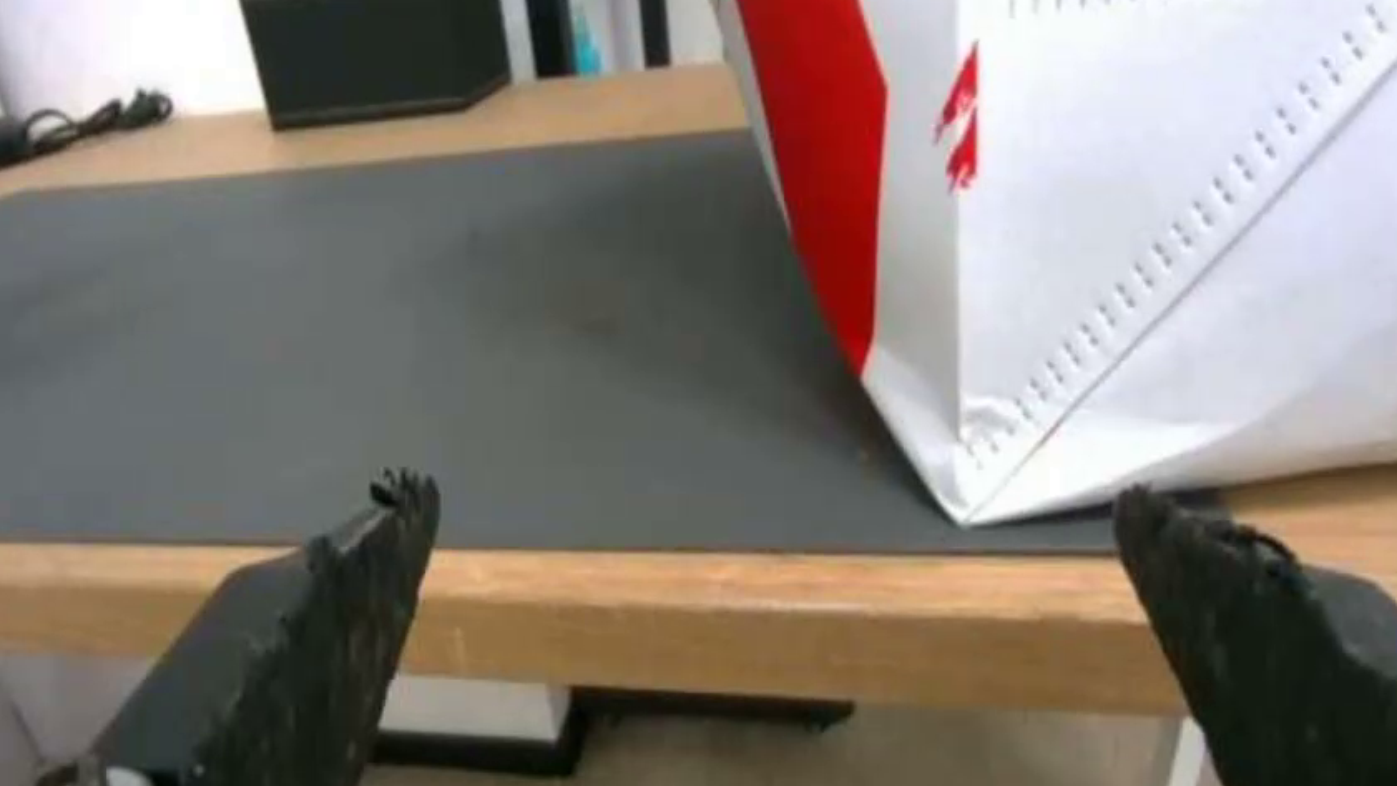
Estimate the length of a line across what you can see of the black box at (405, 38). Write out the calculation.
Real span ≈ 22.5 cm
Edge pixels: (256, 60), (501, 24)
Span in the image = √((501 - 256)² + (60 - 24)²) = 248 px
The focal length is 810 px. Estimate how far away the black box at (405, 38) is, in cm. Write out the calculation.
Depth = focal length × real span / span in the image = 810 × 22.5 / 248 = 73.5 cm
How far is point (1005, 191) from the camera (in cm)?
20.0
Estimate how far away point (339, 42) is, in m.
0.727
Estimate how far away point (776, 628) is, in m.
0.219
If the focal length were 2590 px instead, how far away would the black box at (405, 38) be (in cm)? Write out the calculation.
Depth = focal length × real span / span in the image = 2590 × 22.5 / 248 = 235.0 cm
